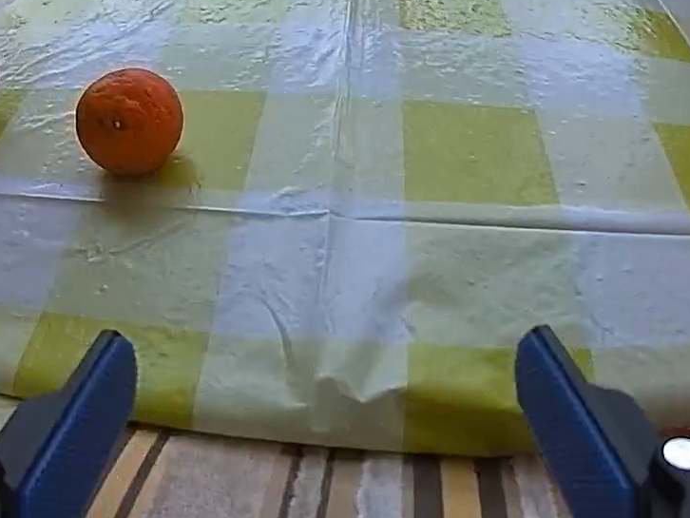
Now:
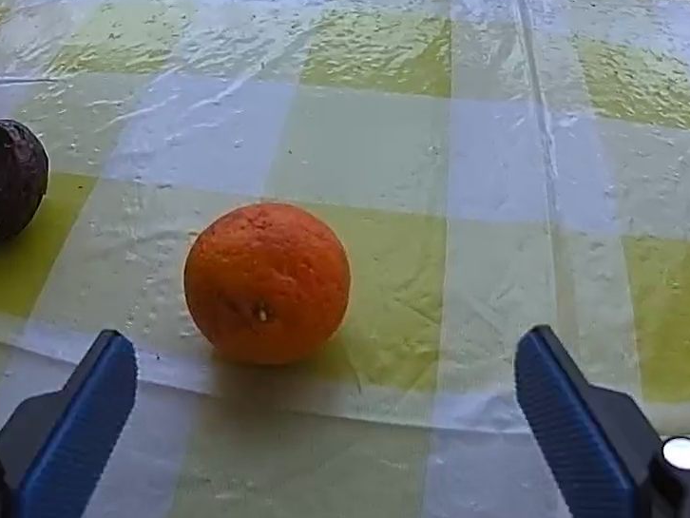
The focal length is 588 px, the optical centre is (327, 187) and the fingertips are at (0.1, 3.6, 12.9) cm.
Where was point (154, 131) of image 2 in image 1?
[71, 59]
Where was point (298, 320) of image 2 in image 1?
[141, 129]
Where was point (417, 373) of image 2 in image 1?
[231, 180]
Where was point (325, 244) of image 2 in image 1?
[159, 84]
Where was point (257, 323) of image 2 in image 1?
[115, 131]
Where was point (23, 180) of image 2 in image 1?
out of view
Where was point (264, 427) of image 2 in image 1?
[123, 216]
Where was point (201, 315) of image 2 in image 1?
[84, 138]
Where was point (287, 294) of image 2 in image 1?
[133, 111]
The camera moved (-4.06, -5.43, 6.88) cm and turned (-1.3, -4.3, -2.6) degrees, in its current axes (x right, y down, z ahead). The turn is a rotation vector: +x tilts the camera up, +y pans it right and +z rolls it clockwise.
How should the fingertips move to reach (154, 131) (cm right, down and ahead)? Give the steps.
Match in image 1: (71, 59)
Lens distortion: too large to triangulate
Estimated depth ≈ 20.2 cm
Right of the camera ≈ -6.2 cm
Down from the camera ≈ -2.0 cm
Offset = (right, down, depth) - fingertips = (-6.2, -2.0, 20.2) - (0.1, 3.6, 12.9) = (-6.3, -5.6, 7.3) cm
Would the fingertips close on that exact spot? no
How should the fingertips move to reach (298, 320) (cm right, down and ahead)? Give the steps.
Match in image 1: (141, 129)
Lens distortion: small
Without the rotation = (141, 129) rotated by (1.3, 4.3, 2.6) degrees = (191, 110)
Shift in y = 110 - 320 = -210 px
Pixels from centre = 110 - 187 = -77 px
Depth = (focal length * move down - pixels from centre * move ahead) / shift = (588 * (-5.43) - (-77) * 6.88) / (-210) = (-3192.84 - (-529.76)) / (-210) = -2663.08 / (-210) = 12.7 cm
Right of the camera = (x - centre x) * depth / focal length = (298 - 327) * 12.7 / 588 = -0.6 cm
Down from the camera = (y - centre y) * depth / focal length = (320 - 187) * 12.7 / 588 = 2.9 cm
Offset = (right, down, depth) - fingertips = (-0.6, 2.9, 12.7) - (0.1, 3.6, 12.9) = (-0.7, -0.7, -0.2) cm
Would the fingertips close on that exact spot? yes
